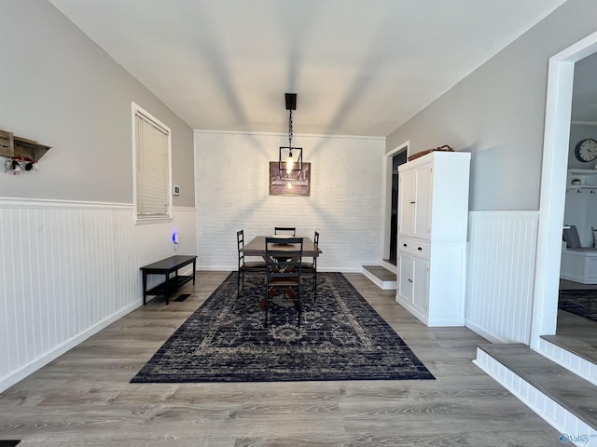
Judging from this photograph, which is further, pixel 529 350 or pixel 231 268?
pixel 231 268

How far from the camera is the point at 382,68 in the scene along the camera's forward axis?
2613 millimetres

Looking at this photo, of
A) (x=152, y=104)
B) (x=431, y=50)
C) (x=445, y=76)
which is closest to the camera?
(x=431, y=50)

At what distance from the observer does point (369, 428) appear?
1383 millimetres

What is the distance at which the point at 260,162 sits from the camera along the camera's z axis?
4902 millimetres

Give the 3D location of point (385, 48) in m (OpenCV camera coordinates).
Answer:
(0.81, -1.63, 2.30)

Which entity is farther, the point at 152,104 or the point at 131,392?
the point at 152,104

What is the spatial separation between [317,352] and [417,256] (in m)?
1.64

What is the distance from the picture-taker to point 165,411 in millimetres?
1480

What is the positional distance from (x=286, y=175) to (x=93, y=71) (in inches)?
123

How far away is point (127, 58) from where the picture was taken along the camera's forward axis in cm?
253

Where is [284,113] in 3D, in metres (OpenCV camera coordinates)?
(-0.21, -1.72, 3.84)

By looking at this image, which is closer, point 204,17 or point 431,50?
point 204,17

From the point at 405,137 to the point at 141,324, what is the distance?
14.9 feet

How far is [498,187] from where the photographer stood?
7.61ft

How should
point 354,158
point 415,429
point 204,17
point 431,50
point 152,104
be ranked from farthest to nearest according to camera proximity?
point 354,158
point 152,104
point 431,50
point 204,17
point 415,429

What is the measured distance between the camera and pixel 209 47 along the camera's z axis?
90.7 inches

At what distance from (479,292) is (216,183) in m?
4.47

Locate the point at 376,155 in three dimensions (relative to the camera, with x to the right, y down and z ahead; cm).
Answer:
(158, -139, 503)

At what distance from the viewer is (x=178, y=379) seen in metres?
1.75

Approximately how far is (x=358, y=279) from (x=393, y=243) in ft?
4.68

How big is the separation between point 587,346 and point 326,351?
1.88 meters

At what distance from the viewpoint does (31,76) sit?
1.75 meters
